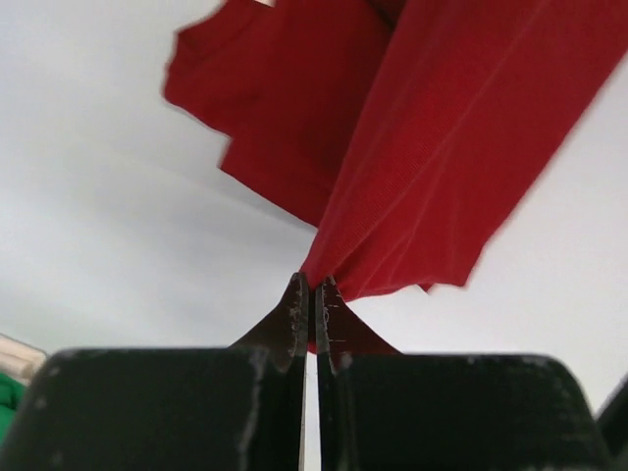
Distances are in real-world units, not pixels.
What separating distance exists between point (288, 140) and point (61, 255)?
0.695 ft

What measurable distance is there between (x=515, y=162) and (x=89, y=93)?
31.4cm

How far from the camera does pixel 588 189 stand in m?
0.283

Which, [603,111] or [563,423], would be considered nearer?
[563,423]

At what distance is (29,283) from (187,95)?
211 mm

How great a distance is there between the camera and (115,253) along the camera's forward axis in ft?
1.015

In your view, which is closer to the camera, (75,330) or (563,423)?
(563,423)

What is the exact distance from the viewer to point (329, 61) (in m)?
0.258

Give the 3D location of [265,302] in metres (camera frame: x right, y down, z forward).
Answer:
(-0.042, 0.052, 0.312)

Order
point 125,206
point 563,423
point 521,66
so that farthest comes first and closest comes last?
1. point 125,206
2. point 521,66
3. point 563,423

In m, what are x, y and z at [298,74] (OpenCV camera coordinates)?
(-0.013, -0.113, 0.262)

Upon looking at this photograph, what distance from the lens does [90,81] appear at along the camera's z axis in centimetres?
28.0

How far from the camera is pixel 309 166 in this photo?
0.277 m

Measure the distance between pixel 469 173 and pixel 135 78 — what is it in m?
0.249

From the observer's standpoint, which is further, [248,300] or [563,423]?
[248,300]

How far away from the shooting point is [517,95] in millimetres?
249

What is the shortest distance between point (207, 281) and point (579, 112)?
299 millimetres

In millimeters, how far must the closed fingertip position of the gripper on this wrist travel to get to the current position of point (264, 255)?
158

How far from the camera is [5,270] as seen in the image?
31.9 centimetres

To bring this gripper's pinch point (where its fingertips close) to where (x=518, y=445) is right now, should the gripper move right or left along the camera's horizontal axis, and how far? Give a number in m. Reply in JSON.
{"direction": "right", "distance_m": 0.018}

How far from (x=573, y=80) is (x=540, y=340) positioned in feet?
0.648

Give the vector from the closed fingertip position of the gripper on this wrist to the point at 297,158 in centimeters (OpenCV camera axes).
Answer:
(-1.2, -7.5, 12.7)

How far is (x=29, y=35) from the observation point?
0.901ft

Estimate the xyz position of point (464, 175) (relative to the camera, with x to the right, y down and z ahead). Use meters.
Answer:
(0.103, -0.044, 0.267)

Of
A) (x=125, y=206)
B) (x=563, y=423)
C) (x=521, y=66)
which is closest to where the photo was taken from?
(x=563, y=423)

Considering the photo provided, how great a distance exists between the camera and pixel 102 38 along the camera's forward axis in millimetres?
272

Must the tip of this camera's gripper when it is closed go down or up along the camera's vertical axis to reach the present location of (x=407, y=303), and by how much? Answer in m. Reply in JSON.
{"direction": "down", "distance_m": 0.035}
